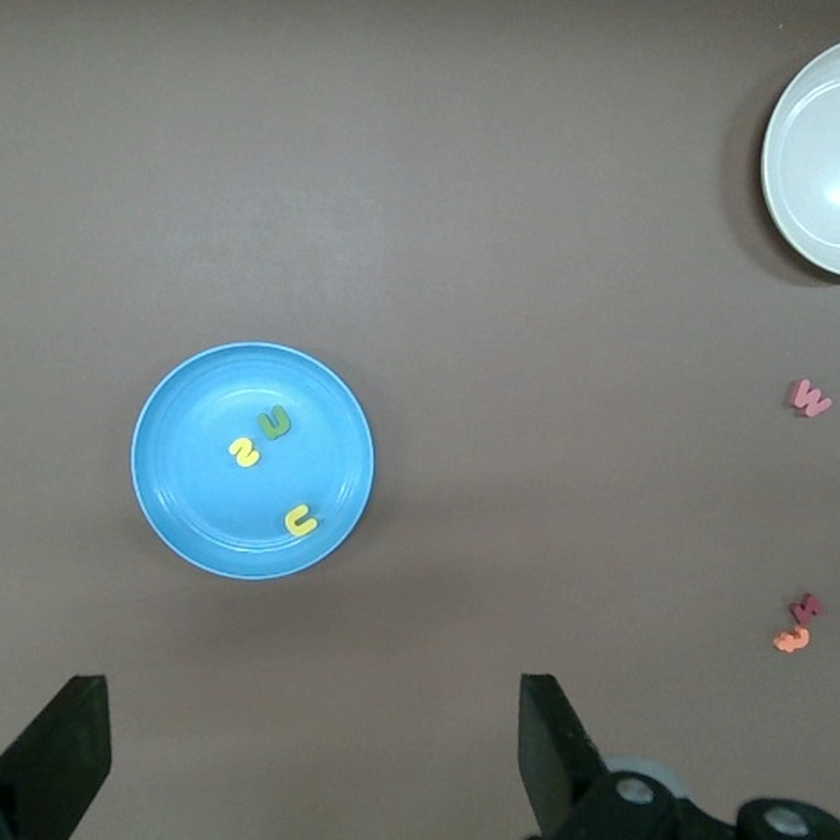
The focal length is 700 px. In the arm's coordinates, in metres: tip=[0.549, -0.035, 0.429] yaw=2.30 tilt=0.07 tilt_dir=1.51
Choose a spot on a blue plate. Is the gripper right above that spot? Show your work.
Blue plate: pixel (192, 483)
Where the gripper would land: (322, 429)
Error right in the image ≈ -0.111 m
Error up in the image ≈ -0.043 m
Image right, in the arm's axes = (cos(yaw), sin(yaw)) = (cos(2.30), sin(2.30)) = (-0.666, 0.746)
Image up, in the arm's axes = (-sin(yaw), cos(yaw)) = (-0.746, -0.666)
Move = error right × image right + error up × image up = -0.111 × (-0.666, 0.746) + (-0.043) × (-0.746, -0.666) = (0.106, -0.054) m
New position = tip + move = (0.549, -0.035) + (0.106, -0.054) = (0.655, -0.089) m
Distance to move = √(0.106² + (-0.054)²) = 0.119 m
Lined up (within 0.02 m)? 0.119 ≥ 0.02, so no
